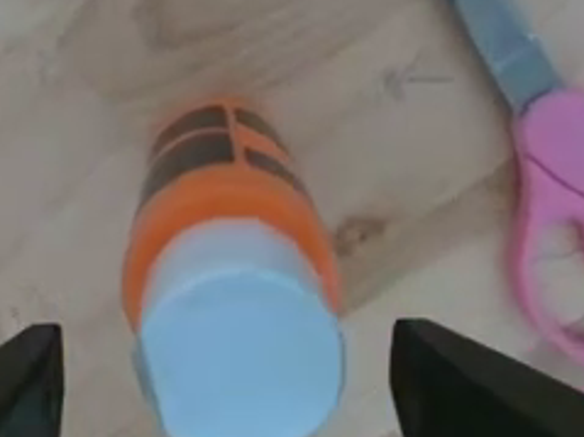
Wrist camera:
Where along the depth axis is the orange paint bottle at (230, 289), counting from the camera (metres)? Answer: The depth of the orange paint bottle at (230, 289) is 0.102 metres.
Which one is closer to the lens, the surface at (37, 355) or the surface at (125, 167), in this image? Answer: Between the surface at (37, 355) and the surface at (125, 167), the lens is nearest to the surface at (37, 355).
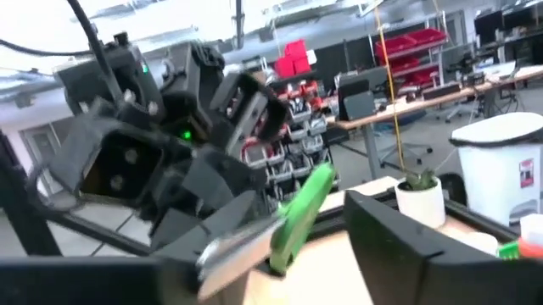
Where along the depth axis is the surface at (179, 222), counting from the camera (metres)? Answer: The depth of the surface at (179, 222) is 0.158 metres.
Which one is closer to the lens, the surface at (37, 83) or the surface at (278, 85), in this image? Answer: Between the surface at (37, 83) and the surface at (278, 85), the lens is nearest to the surface at (278, 85).
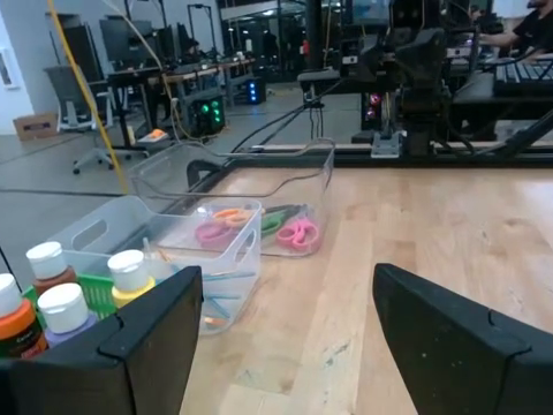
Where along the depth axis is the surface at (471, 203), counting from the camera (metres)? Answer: The depth of the surface at (471, 203) is 0.551 metres.
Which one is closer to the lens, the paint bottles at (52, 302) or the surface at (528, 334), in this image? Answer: Between the paint bottles at (52, 302) and the surface at (528, 334), the lens is nearest to the surface at (528, 334).
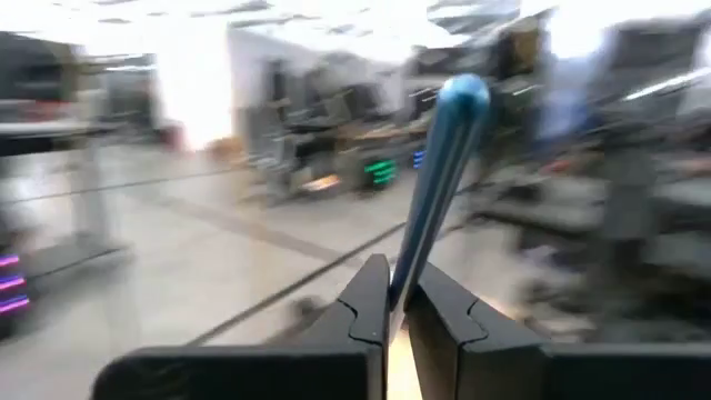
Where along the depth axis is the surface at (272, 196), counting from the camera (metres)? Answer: The depth of the surface at (272, 196) is 4.595 metres.
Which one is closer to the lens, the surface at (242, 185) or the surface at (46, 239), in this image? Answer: Between the surface at (242, 185) and the surface at (46, 239), the lens is nearest to the surface at (46, 239).
